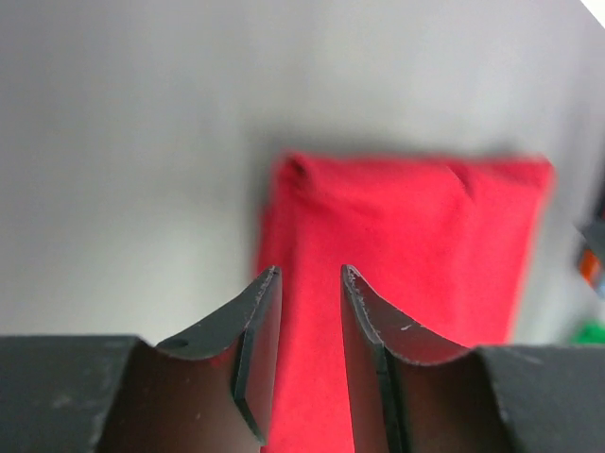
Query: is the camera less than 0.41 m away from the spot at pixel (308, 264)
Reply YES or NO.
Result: YES
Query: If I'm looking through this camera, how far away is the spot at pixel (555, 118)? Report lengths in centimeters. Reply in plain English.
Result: From the viewpoint of this photo, the spot at pixel (555, 118) is 34.0 cm away.
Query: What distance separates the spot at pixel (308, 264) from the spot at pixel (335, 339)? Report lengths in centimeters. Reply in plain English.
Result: The 3D distance between the spot at pixel (308, 264) and the spot at pixel (335, 339) comes to 5.5 cm.
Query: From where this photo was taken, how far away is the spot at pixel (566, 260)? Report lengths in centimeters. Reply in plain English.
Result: In camera coordinates, the spot at pixel (566, 260) has a depth of 42.8 cm.
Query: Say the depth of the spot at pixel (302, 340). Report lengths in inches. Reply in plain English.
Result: Measured from the camera, the spot at pixel (302, 340) is 8.5 in away.
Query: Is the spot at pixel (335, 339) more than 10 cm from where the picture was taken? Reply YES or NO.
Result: YES
